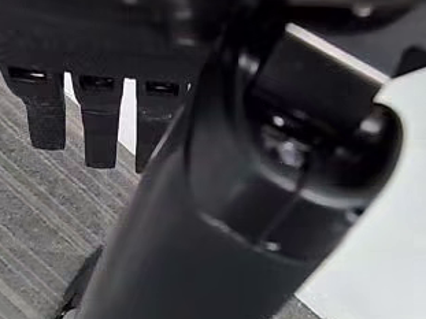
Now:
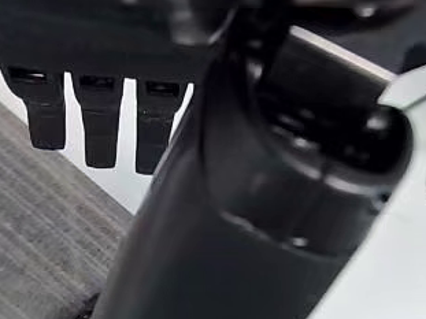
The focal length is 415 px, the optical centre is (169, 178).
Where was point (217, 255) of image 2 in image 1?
on the gripper
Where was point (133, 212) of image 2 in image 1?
hidden
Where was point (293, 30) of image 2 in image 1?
on the gripper
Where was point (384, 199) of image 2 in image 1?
on the gripper
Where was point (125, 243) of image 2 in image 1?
on the gripper
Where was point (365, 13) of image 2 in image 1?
on the gripper
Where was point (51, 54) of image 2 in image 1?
on the gripper
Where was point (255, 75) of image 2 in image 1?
on the gripper
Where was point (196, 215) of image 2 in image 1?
on the gripper
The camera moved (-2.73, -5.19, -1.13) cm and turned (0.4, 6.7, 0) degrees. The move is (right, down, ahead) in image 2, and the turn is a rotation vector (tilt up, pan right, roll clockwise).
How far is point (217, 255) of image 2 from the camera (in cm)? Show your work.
In image 1: it moves with the camera, so can't triangulate
Depth by eye ≈ 6.1 cm
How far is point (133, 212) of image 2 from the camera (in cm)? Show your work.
In image 1: hidden, so can't triangulate
Depth by eye ≈ 68.5 cm
